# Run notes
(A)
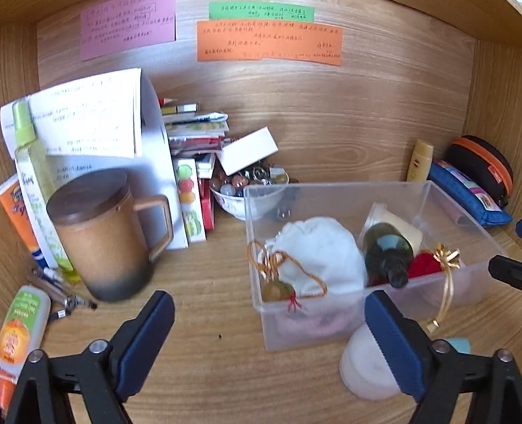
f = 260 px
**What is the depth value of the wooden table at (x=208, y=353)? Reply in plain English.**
Depth: 189 mm.

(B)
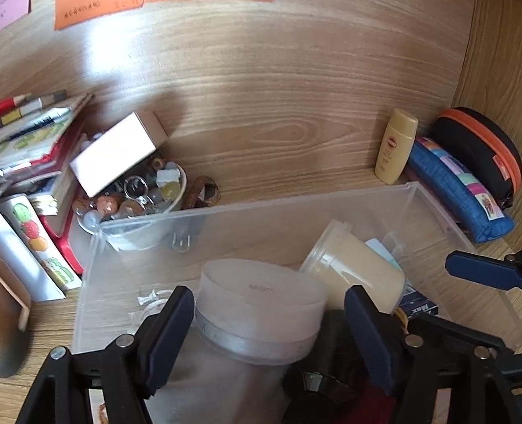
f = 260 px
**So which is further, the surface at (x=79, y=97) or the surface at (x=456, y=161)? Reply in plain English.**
The surface at (x=456, y=161), I'd say.

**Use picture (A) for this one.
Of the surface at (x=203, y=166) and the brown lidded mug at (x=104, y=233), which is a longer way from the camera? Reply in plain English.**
I think the surface at (x=203, y=166).

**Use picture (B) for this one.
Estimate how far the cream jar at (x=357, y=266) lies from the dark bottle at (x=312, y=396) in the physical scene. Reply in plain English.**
Close to 81 mm.

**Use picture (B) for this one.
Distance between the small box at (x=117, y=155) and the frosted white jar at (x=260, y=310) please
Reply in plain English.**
That's roughly 155 mm.

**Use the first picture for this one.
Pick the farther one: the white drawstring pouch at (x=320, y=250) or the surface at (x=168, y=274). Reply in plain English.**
The surface at (x=168, y=274) sits farther back.

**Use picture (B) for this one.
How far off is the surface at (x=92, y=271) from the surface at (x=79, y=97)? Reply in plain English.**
Estimated: 162 mm.

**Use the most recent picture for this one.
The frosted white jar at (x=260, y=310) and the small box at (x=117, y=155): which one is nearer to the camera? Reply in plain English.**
The frosted white jar is nearer the lens.

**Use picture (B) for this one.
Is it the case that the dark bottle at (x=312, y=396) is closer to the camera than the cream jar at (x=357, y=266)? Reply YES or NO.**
YES

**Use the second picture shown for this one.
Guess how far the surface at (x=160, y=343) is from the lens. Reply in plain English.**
73 mm.

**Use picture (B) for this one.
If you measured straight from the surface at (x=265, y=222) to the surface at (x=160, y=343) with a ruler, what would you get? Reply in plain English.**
They're about 117 mm apart.

